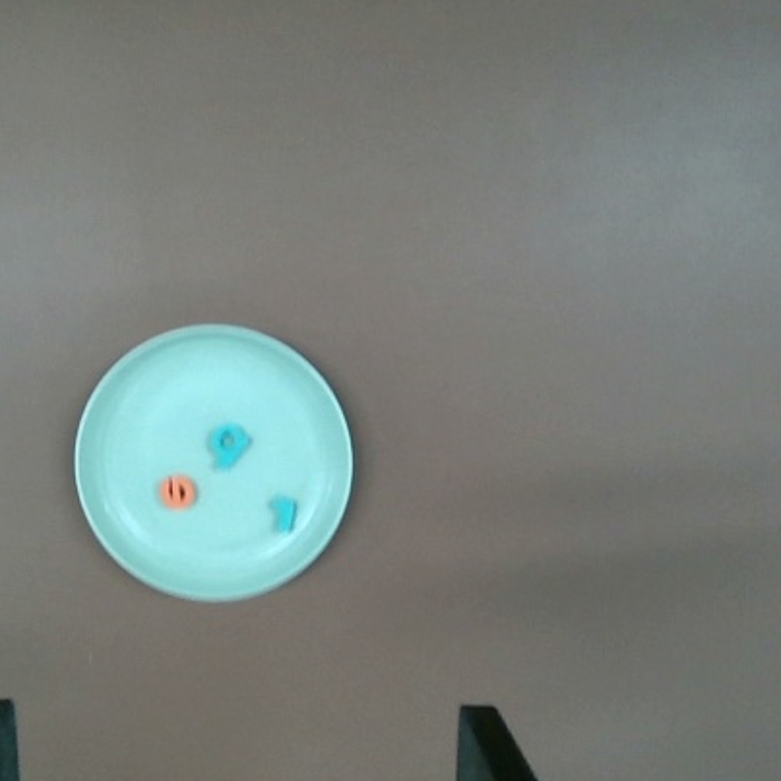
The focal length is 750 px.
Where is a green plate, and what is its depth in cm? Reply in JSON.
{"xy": [169, 411], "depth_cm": 55.0}
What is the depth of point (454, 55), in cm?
52.4
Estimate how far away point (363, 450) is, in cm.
56.3
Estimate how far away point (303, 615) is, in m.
0.581
